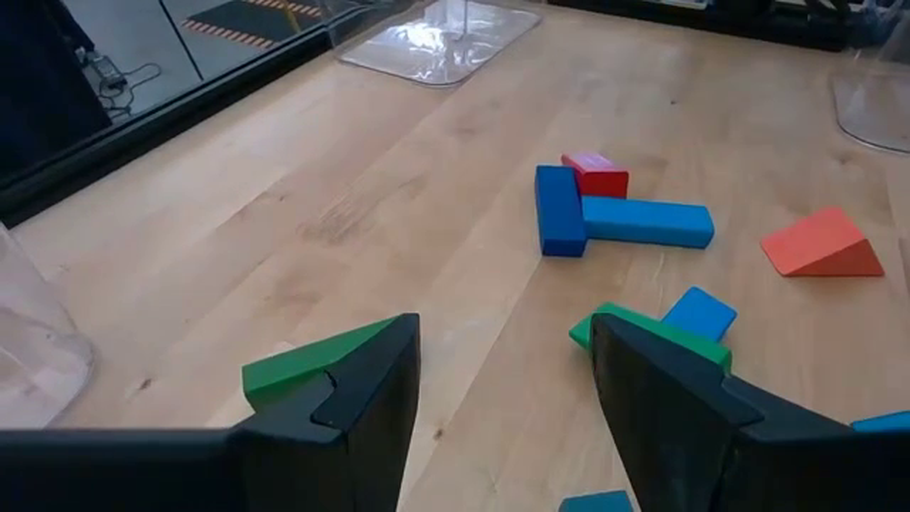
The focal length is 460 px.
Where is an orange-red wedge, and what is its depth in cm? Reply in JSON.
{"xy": [823, 246], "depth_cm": 25.0}
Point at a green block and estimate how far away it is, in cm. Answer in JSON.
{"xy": [300, 369], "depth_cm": 19.1}
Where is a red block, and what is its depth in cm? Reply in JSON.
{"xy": [597, 175], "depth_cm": 28.7}
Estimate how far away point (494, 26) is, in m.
0.522
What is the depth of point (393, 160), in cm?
33.8
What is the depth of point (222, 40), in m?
2.806
